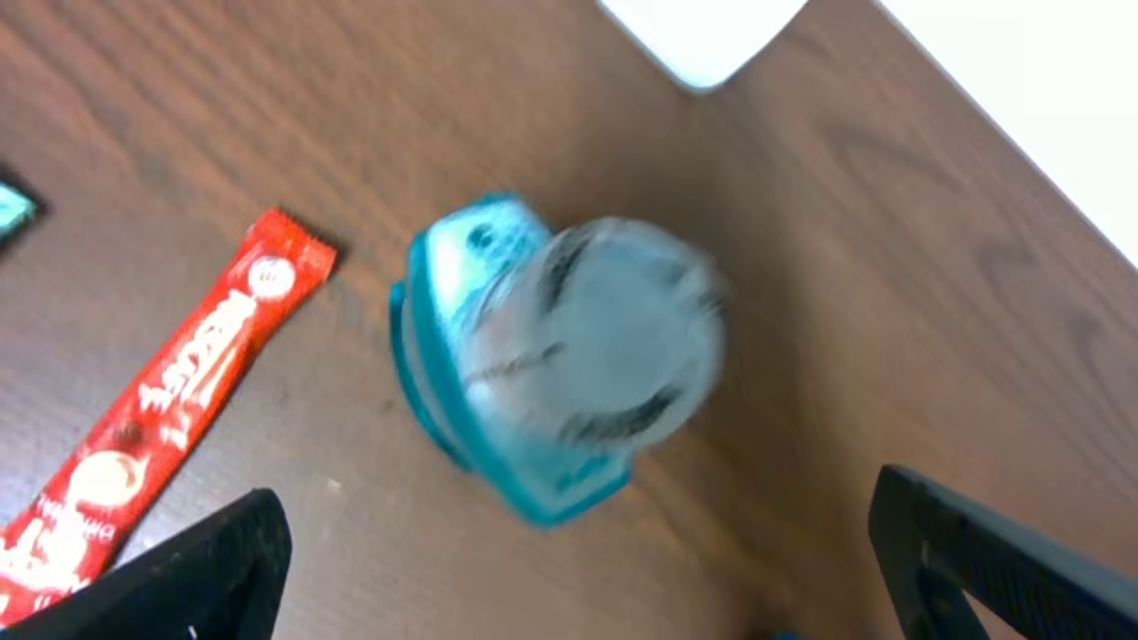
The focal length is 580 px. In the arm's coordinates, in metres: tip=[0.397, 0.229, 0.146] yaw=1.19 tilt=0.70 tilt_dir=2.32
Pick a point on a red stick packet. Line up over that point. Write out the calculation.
Red stick packet: at (61, 541)
Going straight down, the gripper lands at: (437, 470)
Offset right in the image ≈ -0.118 m
Offset up in the image ≈ -0.020 m
Image right, in the arm's axes = (cos(yaw), sin(yaw)) = (cos(1.19), sin(1.19)) = (0.372, 0.928)
Image up, in the arm's axes = (-sin(yaw), cos(yaw)) = (-0.928, 0.372)
Move = offset right × image right + offset up × image up = -0.118 × (0.372, 0.928) + (-0.020) × (-0.928, 0.372) = (-0.025, -0.117) m
Goal = tip + move = (0.397, 0.229) + (-0.025, -0.117) = (0.372, 0.112) m
Distance to move = √((-0.025)² + (-0.117)²) = 0.120 m
Lined up to begin with (within 0.02 m)? 0.120 ≥ 0.02, so no
